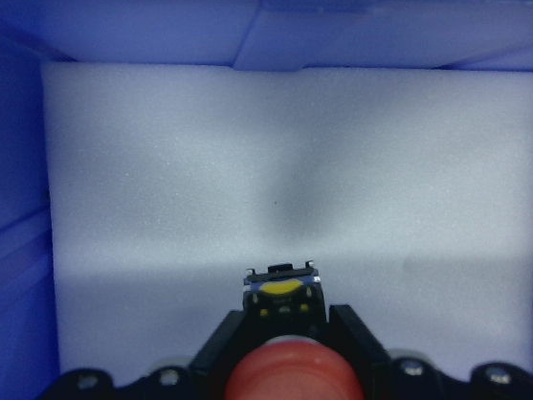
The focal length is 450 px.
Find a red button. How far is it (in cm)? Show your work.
Location: (287, 370)
Opposite edges: (234, 370), (352, 370)
Apparent size = 352 - 234 = 118 px
Actual size: about 3.0 cm
Depth = focal length * actual size / apparent size = 450 * 3.0 / 118 = 11.4 cm
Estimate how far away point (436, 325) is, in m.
0.25
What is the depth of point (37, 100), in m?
0.21
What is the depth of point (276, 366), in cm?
11.2
